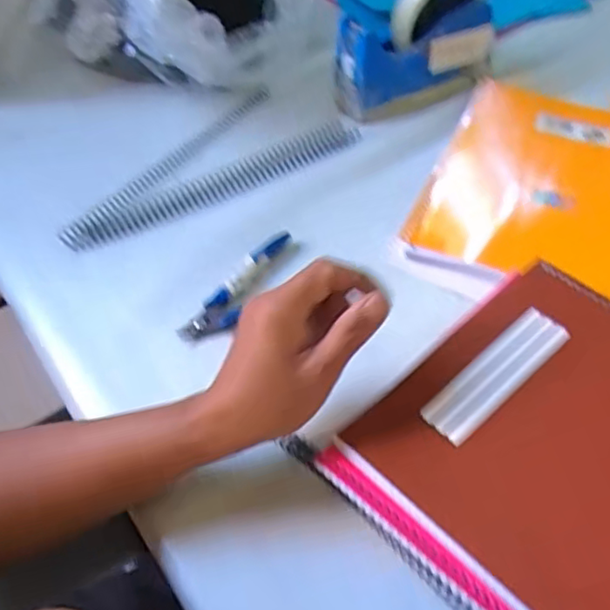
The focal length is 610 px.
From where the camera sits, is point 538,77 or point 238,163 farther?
point 538,77

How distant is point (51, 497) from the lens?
331 millimetres

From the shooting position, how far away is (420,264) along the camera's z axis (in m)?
0.484

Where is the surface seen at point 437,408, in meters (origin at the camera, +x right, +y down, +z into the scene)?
(0.077, 0.060, 0.350)

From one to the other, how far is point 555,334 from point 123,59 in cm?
52.5

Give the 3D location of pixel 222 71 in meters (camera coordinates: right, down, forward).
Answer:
(-0.081, -0.229, 0.610)

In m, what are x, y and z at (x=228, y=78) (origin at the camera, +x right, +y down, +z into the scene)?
(-0.075, -0.224, 0.616)

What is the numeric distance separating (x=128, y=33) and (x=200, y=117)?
0.366 ft

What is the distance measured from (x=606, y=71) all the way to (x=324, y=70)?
1.013ft

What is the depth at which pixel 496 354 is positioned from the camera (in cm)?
37.2

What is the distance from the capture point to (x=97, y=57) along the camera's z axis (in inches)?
26.97

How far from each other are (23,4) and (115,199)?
0.318m

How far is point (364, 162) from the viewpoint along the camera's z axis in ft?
1.862

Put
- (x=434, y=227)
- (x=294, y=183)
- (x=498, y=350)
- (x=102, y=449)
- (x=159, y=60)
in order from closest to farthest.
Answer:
(x=102, y=449), (x=498, y=350), (x=434, y=227), (x=294, y=183), (x=159, y=60)

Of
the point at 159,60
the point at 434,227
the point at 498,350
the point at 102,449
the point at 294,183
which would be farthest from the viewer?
the point at 159,60

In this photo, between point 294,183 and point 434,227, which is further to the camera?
point 294,183

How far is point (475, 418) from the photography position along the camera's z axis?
0.346 m

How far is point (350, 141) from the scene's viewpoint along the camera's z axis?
1.922 ft

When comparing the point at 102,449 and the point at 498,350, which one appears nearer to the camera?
the point at 102,449

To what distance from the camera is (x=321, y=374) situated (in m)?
0.325

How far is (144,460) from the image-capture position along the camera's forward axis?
1.091 feet

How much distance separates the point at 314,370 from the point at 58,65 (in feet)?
1.858

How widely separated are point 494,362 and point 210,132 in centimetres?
38.6
